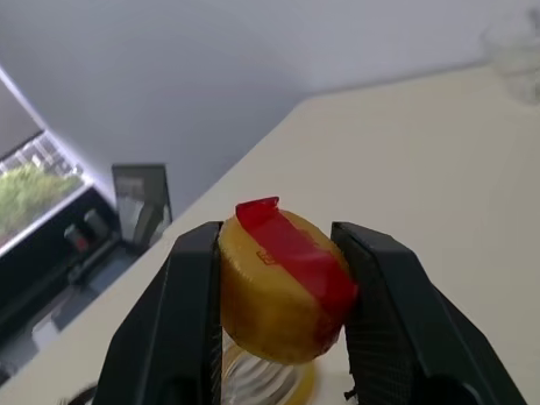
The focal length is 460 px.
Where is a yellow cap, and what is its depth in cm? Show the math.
Pixel: (279, 284)
Edge pixels: (219, 241), (338, 333)
Size in pixels = sqrt((338 - 219)^2 + (333 - 241)^2) = 150 px
Physical size ≈ 2.7 cm
Depth = focal length * physical size / size in pixels = 460 * 2.7 / 150 = 8.3 cm
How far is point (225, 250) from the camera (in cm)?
8.4
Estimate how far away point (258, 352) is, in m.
0.080
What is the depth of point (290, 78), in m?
0.862
